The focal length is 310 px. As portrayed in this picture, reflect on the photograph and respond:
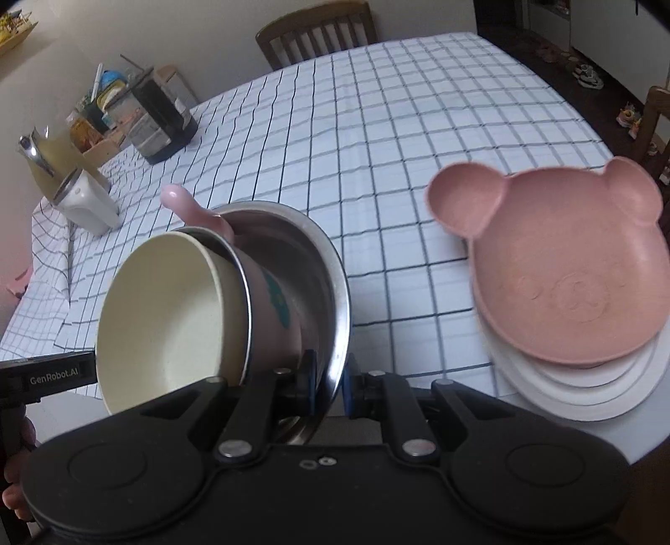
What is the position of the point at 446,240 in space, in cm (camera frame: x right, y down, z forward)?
(10.9, -4.2, 27.0)

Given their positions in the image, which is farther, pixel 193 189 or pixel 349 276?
pixel 193 189

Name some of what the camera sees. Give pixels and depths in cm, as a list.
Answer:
- pink bear-faced plate (565, 273): 19.5 cm

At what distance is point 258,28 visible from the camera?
89.7 centimetres

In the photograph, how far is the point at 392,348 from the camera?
0.243 meters

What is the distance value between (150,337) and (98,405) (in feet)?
0.901

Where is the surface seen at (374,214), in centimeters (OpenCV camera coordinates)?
(4.7, -7.4, 30.9)

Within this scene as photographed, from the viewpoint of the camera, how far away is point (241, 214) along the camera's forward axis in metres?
0.172

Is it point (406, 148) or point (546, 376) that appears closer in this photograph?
point (546, 376)

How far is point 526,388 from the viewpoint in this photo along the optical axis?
0.555 ft

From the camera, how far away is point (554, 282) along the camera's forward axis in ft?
0.641

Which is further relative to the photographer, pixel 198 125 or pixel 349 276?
pixel 198 125

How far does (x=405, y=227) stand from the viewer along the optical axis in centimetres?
29.1

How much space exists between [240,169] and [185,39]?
1.057 meters

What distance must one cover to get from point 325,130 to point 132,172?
19.03 inches

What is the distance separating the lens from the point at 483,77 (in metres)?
0.373

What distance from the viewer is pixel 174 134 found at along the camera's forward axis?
49.9cm

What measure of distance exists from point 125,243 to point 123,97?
0.276 meters
